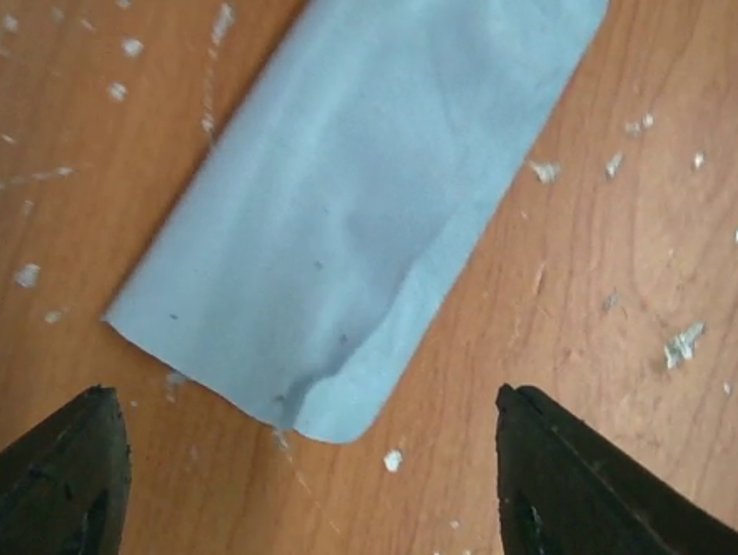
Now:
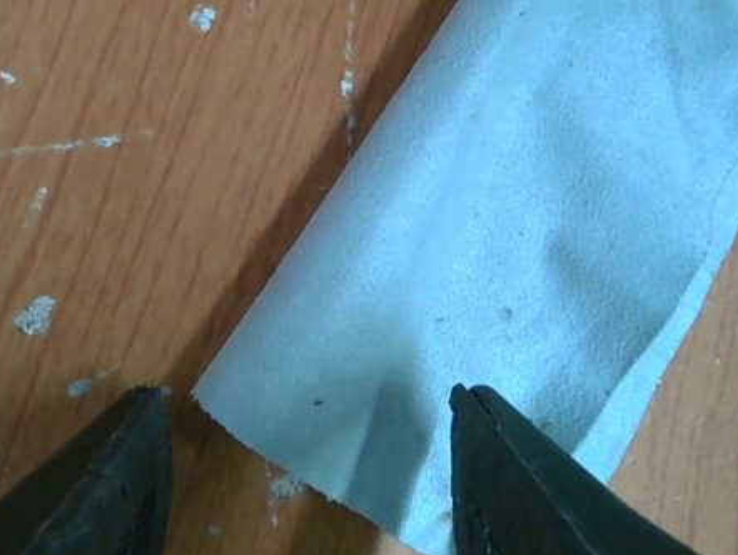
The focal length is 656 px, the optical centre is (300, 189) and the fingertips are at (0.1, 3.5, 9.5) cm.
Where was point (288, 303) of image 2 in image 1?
[159, 258]
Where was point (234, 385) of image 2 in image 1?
[127, 308]
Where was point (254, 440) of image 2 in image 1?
[137, 339]
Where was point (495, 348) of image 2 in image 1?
[309, 287]
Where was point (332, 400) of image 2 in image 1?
[183, 315]
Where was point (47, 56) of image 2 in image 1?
[29, 124]
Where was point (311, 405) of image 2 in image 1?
[170, 319]
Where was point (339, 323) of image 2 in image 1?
[190, 268]
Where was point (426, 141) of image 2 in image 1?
[247, 154]
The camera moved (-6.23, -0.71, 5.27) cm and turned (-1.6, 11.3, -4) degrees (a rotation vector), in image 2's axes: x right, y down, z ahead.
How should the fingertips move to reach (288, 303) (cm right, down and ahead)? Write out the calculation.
Match in image 1: (159, 258)
Lens distortion: small
With the camera's turn undone = (159, 258) rotated by (1.6, -11.3, 4) degrees = (12, 228)
Shift in x = 12 - 288 = -276 px
Pixels from centre = 12 - 300 = -288 px
Depth = (focal length * move right - pixels from centre * move ahead) / shift = (656 * (-6.23) - (-288) * 5.27) / (-276) = (-4086.88 - (-1517.76)) / (-276) = -2569.12 / (-276) = 9.3 cm
Right of the camera = (x - centre x) * depth / focal length = (288 - 300) * 9.3 / 656 = -0.2 cm
Down from the camera = (y - centre y) * depth / focal length = (303 - 189) * 9.3 / 656 = 1.6 cm
From the fingertips = (right, down, depth) - fingertips = (-0.2, 1.6, 9.3) - (0.1, 3.5, 9.5) = (-0.3, -1.9, -0.2) cm
Between the fingers? maybe
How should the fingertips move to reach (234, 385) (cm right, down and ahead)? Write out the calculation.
Match in image 1: (127, 308)
Lens distortion: small
With the camera's turn undone = (127, 308) rotated by (1.6, -11.3, 4) degrees = (-28, 280)
Shift in x = -28 - 234 = -262 px
Pixels from centre = -28 - 300 = -328 px
Depth = (focal length * move right - pixels from centre * move ahead) / shift = (656 * (-6.23) - (-328) * 5.27) / (-262) = (-4086.88 - (-1728.56)) / (-262) = -2358.32 / (-262) = 9.0 cm
Right of the camera = (x - centre x) * depth / focal length = (234 - 300) * 9.0 / 656 = -0.9 cm
Down from the camera = (y - centre y) * depth / focal length = (385 - 189) * 9.0 / 656 = 2.7 cm
From the fingertips = (right, down, depth) - fingertips = (-0.9, 2.7, 9.0) - (0.1, 3.5, 9.5) = (-1.0, -0.8, -0.5) cm
Between the fingers? yes
